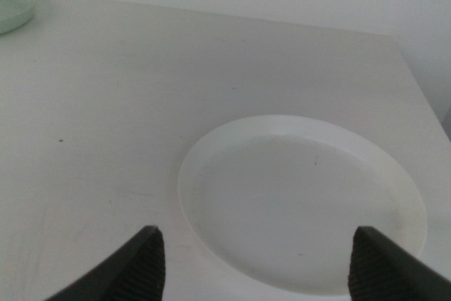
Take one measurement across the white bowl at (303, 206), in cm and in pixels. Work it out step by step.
Real size ≈ 18.7 cm
Edges: (180, 174), (425, 236)
Size in the image = √((425 - 180)² + (236 - 174)²) = 253 px
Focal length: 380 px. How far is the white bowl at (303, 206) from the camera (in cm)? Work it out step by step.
Depth = focal length · real size / size in the image = 380 · 18.7 / 253 = 28.1 cm
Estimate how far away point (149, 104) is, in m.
0.391
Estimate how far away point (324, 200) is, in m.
0.305
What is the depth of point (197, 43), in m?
0.513
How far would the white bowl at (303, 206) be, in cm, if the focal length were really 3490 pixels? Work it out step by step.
Depth = focal length · real size / size in the image = 3490 · 18.7 / 253 = 258.0 cm
